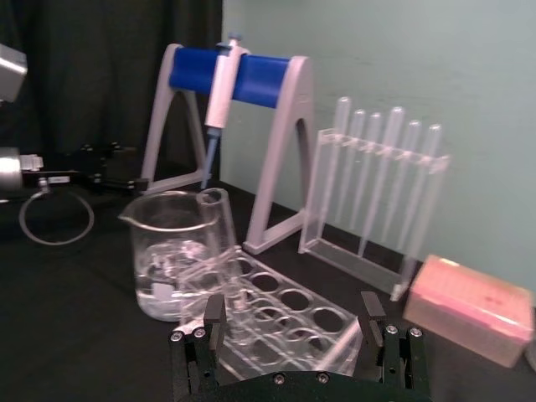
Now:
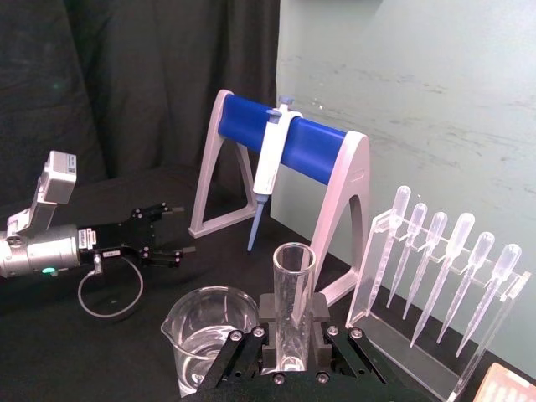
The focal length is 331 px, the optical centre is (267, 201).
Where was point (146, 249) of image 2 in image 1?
[97, 175]
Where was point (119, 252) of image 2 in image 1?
[67, 179]
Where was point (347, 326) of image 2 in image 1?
[300, 251]
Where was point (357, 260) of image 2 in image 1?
[306, 198]
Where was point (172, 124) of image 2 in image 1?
[116, 100]
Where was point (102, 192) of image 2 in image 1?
hidden
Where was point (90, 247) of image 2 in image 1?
[35, 169]
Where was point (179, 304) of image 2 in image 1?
[138, 200]
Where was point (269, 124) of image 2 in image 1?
[220, 57]
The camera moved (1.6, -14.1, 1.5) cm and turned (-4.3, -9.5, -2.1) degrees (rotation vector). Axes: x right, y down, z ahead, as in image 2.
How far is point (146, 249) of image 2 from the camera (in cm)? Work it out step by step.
Match in image 1: (97, 175)
Lens distortion: small
Without the rotation = (97, 175) rotated by (4.3, 9.5, 2.1) degrees = (162, 147)
Disparity in y = 147 - 249 = -102 px
Pixels from centre = 147 - 201 = -54 px
Depth = (focal length × move down - pixels from centre × move ahead) / disparity = (331 × (-14.1) - (-54) × 1.5) / (-102) = (-4667.1 - (-81)) / (-102) = -4586.1 / (-102) = 45.0 cm
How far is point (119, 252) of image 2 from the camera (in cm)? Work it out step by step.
Match in image 1: (67, 179)
Lens distortion: small
Without the rotation = (67, 179) rotated by (4.3, 9.5, 2.1) degrees = (136, 151)
Disparity in y = 151 - 252 = -101 px
Pixels from centre = 151 - 201 = -50 px
Depth = (focal length × move down - pixels from centre × move ahead) / disparity = (331 × (-14.1) - (-50) × 1.5) / (-101) = (-4667.1 - (-75)) / (-101) = -4592.1 / (-101) = 45.5 cm
